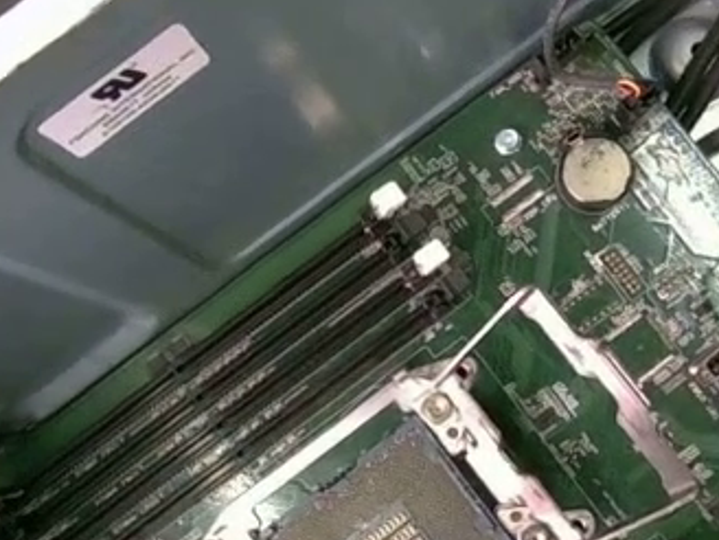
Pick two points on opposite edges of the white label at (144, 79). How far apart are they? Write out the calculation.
Actual size ≈ 2.9 cm
Edges: (59, 143), (194, 42)
Size in the image = √((194 - 59)² + (143 - 42)²) = 169 px
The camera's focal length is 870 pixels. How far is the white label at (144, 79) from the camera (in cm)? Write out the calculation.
Depth = focal length · actual size / size in the image = 870 · 2.9 / 169 = 14.9 cm
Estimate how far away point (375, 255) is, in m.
0.252
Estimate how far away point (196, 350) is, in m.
0.256
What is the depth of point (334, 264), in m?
0.255
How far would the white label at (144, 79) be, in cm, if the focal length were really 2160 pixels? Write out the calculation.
Depth = focal length · actual size / size in the image = 2160 · 2.9 / 169 = 37.1 cm
